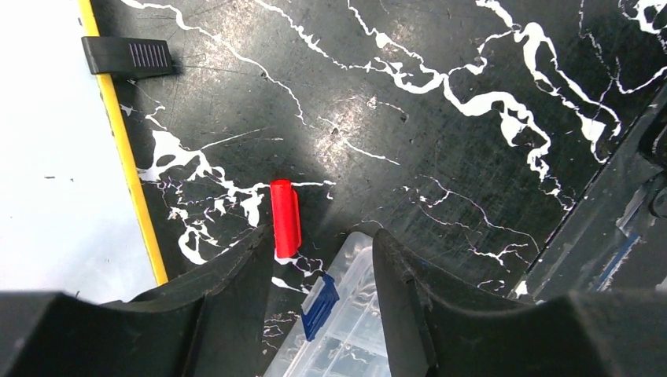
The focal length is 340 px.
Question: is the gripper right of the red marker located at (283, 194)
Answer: Yes.

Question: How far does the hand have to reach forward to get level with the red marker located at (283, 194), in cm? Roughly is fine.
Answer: 3 centimetres.

